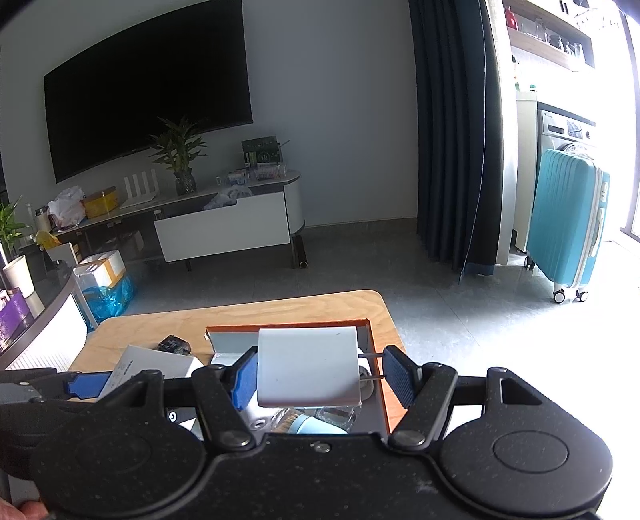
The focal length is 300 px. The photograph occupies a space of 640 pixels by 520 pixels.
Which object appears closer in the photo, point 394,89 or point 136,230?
point 394,89

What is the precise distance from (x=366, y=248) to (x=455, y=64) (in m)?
0.982

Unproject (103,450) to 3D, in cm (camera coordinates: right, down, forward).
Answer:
(-4.6, 3.5, 4.2)

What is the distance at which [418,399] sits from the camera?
0.235ft

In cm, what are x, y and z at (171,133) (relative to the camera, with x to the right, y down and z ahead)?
(-67.1, -65.5, 108.9)

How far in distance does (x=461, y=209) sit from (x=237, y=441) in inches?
47.84

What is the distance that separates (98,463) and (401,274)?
4.178 feet

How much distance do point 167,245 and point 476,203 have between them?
1.252 m

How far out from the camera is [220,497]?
0.039 metres

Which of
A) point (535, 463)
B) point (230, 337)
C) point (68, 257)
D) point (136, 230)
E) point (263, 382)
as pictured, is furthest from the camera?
point (136, 230)

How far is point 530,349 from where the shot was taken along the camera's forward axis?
2.504 ft

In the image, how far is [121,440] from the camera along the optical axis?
0.153 feet

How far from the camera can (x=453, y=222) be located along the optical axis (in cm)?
117.2

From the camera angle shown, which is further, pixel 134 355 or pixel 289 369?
pixel 134 355

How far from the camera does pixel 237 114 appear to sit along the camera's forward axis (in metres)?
1.240

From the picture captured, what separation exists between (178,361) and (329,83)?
4.877 feet

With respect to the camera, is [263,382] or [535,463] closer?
[535,463]

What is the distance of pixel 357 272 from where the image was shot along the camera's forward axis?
51.35 inches

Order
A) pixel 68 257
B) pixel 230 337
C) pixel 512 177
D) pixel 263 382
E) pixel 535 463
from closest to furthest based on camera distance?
pixel 535 463
pixel 263 382
pixel 230 337
pixel 512 177
pixel 68 257

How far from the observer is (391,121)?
1336 millimetres

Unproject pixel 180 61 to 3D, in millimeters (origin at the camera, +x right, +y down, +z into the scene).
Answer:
(-700, -1078, 1044)

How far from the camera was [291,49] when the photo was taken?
1137 millimetres

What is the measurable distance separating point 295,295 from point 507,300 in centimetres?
85.4
